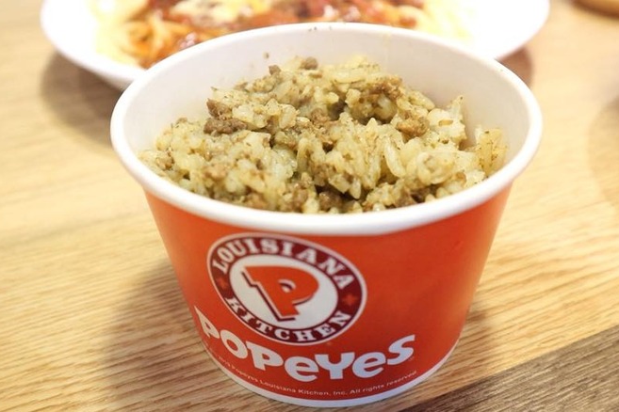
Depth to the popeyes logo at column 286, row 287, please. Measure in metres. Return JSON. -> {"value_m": 0.232}
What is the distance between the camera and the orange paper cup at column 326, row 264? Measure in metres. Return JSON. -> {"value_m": 0.227}
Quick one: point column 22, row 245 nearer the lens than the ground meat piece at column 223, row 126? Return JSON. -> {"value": false}
